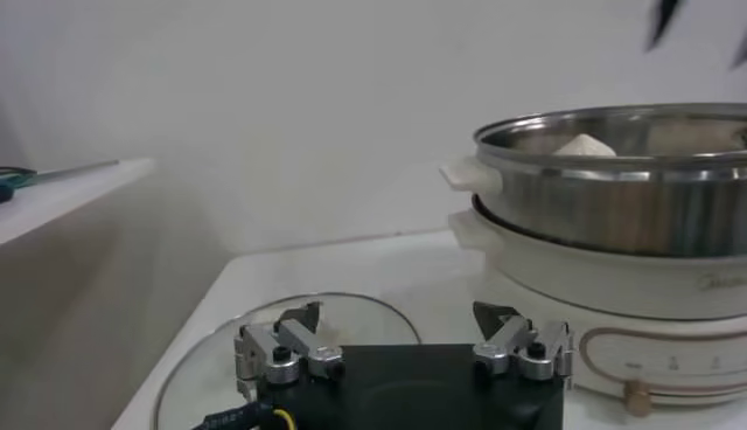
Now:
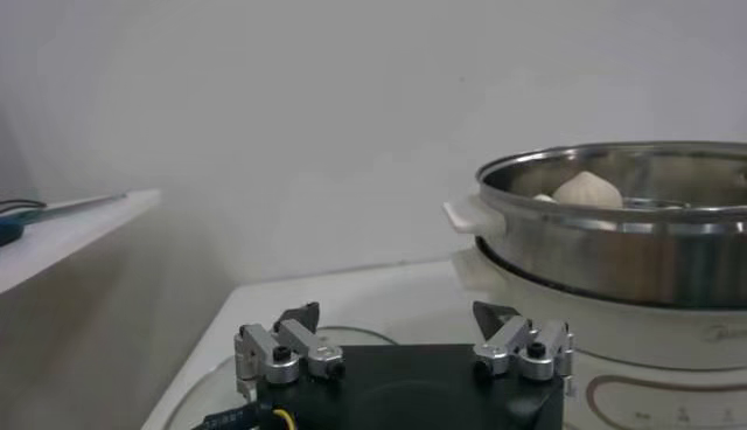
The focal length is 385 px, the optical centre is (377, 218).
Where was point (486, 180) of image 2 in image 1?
[483, 140]
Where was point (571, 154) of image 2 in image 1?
[569, 119]
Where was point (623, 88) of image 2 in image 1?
[623, 54]
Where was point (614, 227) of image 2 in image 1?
[611, 177]
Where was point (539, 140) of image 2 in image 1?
[537, 108]
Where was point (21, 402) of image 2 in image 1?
[22, 372]
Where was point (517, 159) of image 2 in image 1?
[515, 123]
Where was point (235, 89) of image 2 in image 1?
[227, 54]
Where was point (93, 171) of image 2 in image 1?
[84, 139]
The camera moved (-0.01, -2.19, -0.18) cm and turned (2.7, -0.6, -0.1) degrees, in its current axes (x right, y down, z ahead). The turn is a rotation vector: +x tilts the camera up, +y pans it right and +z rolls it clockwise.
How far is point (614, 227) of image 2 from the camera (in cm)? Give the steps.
Same point in image 1: (611, 177)
Lens distortion: small
With the camera's turn undone = (611, 177) rotated by (-2.7, 0.6, 0.1) degrees = (616, 195)
Parallax in y = 195 - 227 = -32 px
Pixels from centre = 195 - 218 = -23 px
Depth = (focal length · move down - pixels from centre · move ahead) / parallax = (385 · (-2.19) - (-23) · (-0.18)) / (-32) = (-843.15 - 4.14) / (-32) = -847.29 / (-32) = 26.5 cm
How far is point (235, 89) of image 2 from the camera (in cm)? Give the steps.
Same point in image 1: (227, 54)
Lens distortion: small
With the camera's turn undone = (227, 54) rotated by (-2.7, 0.6, 0.1) degrees = (235, 75)
Parallax in y = 75 - 89 = -14 px
Pixels from centre = 75 - 218 = -143 px
Depth = (focal length · move down - pixels from centre · move ahead) / parallax = (385 · (-2.19) - (-143) · (-0.18)) / (-14) = (-843.15 - 25.74) / (-14) = -868.89 / (-14) = 62.1 cm
